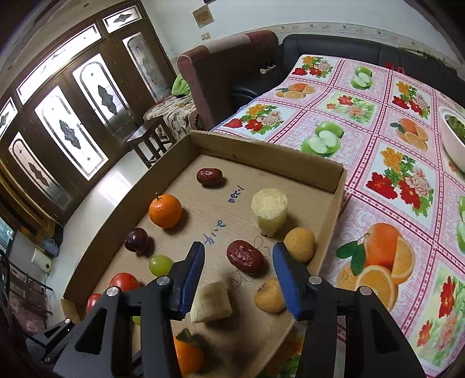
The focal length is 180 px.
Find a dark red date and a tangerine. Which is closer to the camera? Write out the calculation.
Dark red date: at (246, 257), depth ≈ 13.0 cm
Tangerine: at (165, 210), depth ≈ 16.8 cm
Comparison: 13.0 < 16.8
Answer: dark red date
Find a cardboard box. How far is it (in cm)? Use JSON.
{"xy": [243, 341], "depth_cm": 10.5}
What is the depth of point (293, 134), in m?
0.24
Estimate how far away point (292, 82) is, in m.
0.34
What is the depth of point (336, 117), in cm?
23.3
